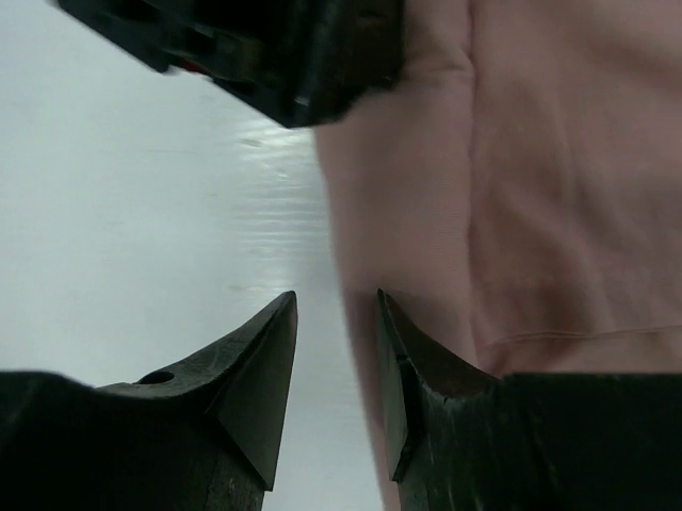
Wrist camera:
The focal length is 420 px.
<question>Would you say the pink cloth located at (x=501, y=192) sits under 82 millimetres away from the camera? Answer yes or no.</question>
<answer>no</answer>
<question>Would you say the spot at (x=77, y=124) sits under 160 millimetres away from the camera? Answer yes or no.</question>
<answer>no</answer>
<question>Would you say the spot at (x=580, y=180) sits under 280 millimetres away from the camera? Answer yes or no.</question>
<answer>yes</answer>
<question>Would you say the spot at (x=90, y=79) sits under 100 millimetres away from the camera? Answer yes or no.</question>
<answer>no</answer>
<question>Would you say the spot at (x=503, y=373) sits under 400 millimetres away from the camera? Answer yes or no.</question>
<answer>yes</answer>
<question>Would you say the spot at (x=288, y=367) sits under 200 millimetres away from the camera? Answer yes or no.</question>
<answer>yes</answer>
